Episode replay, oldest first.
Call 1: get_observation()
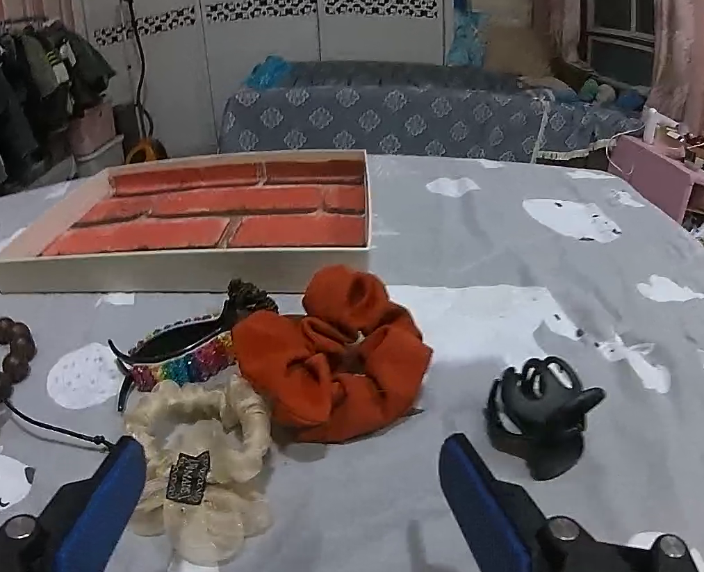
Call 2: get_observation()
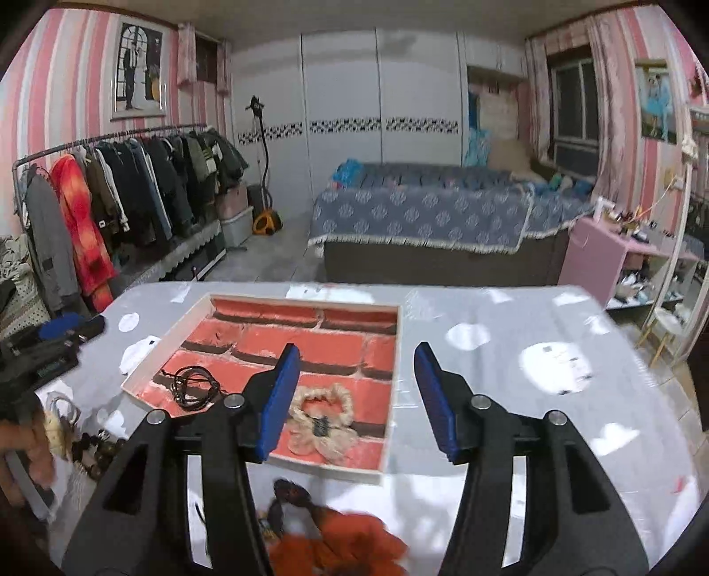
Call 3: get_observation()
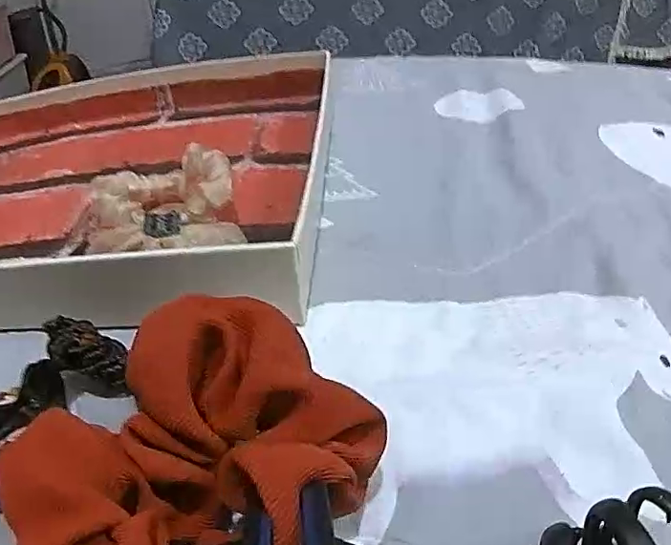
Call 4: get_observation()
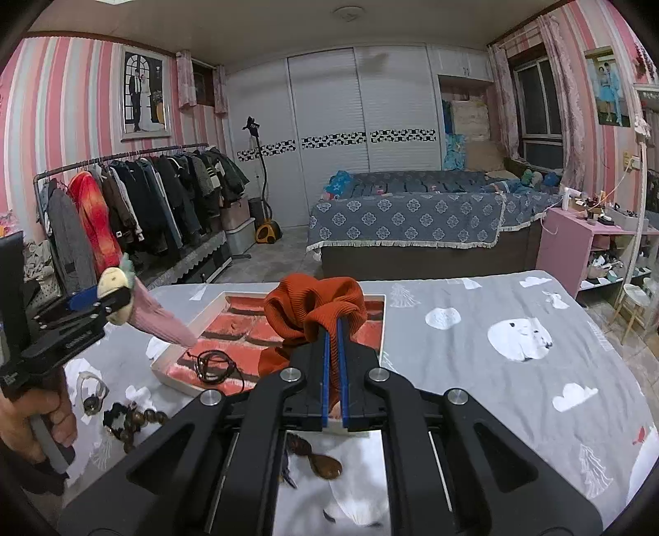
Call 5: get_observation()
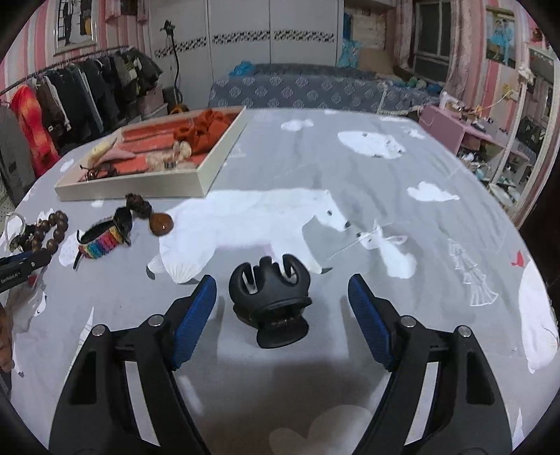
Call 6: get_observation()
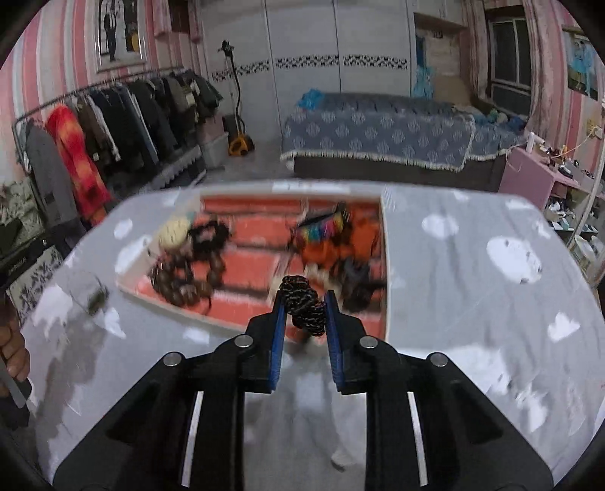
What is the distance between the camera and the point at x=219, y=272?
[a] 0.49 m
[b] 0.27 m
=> b
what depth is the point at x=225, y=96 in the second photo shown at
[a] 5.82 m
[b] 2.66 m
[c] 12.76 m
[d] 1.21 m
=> b
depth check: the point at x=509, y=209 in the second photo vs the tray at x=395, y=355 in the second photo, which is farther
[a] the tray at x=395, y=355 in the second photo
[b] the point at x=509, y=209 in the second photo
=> b
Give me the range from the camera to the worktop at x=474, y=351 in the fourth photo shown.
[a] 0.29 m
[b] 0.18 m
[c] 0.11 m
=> a
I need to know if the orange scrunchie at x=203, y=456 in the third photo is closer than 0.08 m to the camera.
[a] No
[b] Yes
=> a
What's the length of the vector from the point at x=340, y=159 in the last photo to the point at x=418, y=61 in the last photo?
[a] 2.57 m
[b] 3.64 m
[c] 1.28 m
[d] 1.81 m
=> a
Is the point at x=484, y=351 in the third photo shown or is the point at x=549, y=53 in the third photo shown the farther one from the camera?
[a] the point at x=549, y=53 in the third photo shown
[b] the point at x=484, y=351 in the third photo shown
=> a
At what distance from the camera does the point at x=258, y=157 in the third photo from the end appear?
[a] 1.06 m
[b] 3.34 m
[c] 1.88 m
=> b
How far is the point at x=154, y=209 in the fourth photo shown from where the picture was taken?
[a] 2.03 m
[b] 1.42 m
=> b
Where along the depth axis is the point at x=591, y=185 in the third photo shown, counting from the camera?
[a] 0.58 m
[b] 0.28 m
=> b
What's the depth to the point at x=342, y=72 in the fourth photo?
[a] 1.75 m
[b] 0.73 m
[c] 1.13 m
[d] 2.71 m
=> d
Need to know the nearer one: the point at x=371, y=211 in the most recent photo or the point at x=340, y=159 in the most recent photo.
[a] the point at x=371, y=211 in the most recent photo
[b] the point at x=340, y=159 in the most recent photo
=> a
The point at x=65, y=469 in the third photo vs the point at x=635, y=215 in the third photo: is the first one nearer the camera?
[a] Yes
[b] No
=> a
